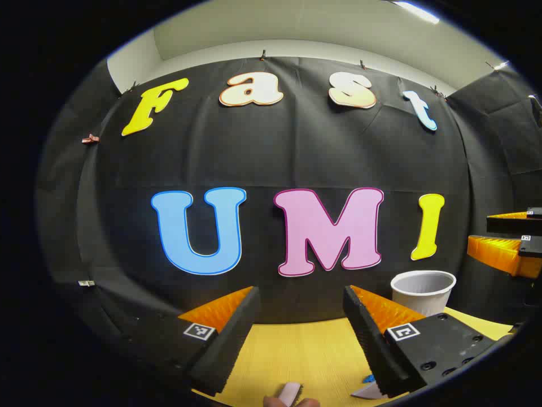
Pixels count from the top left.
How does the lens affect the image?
It gives a wide, curved fisheye view with dark corners.

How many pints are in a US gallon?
There are eight US pints in a US gallon.

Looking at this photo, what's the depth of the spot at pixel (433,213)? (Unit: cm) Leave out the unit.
45.2

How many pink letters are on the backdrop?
Just one

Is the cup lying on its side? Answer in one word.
No

